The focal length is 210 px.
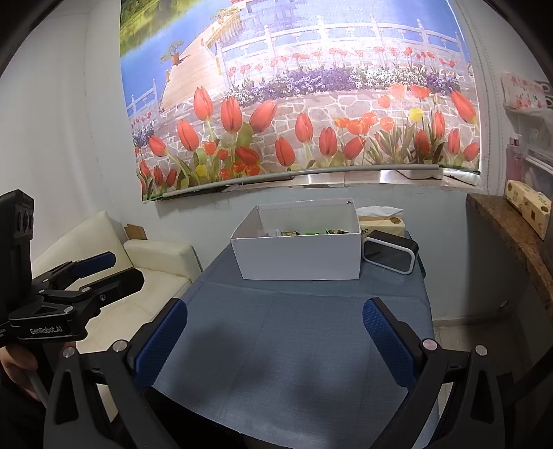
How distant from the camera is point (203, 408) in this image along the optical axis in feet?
0.810

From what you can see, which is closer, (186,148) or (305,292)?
(305,292)

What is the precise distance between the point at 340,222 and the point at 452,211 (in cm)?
43.6

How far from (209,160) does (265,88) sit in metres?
0.335

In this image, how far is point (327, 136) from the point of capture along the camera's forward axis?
59.2 cm

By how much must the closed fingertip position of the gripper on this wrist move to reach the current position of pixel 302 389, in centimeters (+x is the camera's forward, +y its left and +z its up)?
(13.2, -4.4, -19.3)

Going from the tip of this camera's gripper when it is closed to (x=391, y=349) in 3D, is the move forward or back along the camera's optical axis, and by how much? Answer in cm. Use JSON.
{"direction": "back", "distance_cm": 5.6}

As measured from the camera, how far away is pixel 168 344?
0.261ft

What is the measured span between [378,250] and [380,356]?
0.254m

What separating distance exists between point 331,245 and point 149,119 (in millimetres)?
887

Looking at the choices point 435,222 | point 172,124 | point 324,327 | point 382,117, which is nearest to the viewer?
point 324,327

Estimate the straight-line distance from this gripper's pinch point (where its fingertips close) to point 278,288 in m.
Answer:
0.359

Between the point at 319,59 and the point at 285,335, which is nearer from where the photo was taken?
the point at 285,335

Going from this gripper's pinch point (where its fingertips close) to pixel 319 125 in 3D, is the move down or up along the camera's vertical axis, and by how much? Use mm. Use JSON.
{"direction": "up", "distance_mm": 386}

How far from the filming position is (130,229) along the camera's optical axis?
123.6 centimetres

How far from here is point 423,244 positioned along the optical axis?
2.113 ft

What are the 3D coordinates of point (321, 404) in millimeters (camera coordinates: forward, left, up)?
(233, -70, -241)

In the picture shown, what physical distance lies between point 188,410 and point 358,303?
15.05 inches

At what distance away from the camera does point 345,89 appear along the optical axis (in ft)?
1.610

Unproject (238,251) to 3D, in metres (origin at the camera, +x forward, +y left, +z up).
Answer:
(0.486, 0.079, -0.029)

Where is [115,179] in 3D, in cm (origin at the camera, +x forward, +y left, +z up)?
(101.9, 97.6, 36.8)

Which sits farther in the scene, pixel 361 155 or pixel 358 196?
pixel 358 196

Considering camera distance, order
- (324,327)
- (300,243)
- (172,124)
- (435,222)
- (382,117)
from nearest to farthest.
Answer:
(324,327) < (300,243) < (382,117) < (435,222) < (172,124)

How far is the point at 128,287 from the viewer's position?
12.8 centimetres

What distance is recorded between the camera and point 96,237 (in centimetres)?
97.8

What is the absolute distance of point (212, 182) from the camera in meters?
0.770

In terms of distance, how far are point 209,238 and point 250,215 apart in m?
0.458
